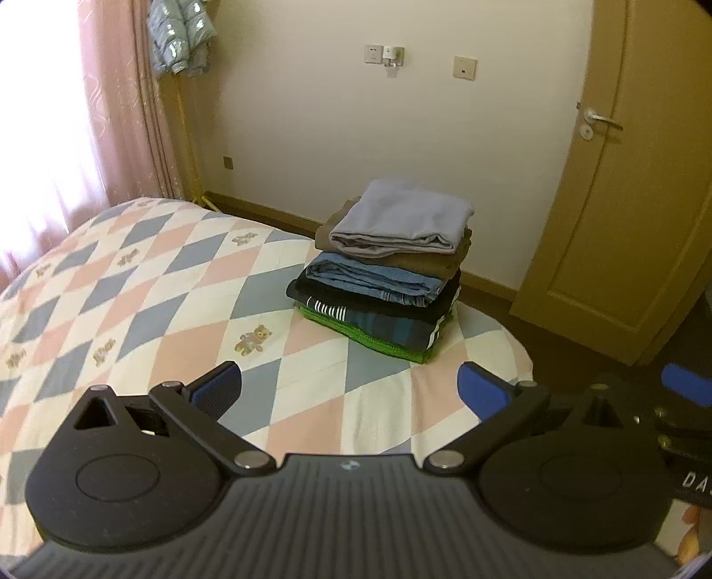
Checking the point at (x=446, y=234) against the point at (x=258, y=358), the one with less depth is the point at (x=446, y=234).
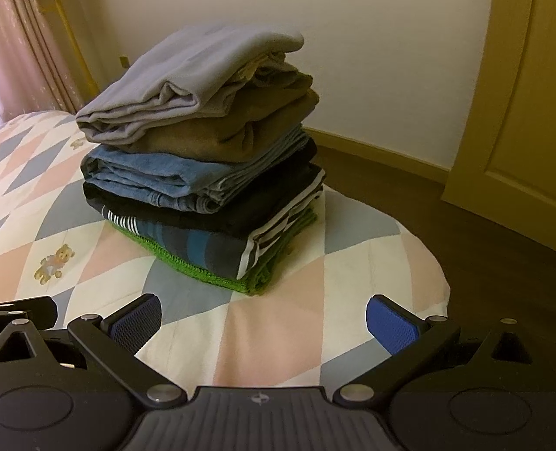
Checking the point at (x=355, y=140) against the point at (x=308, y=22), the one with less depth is the point at (x=308, y=22).
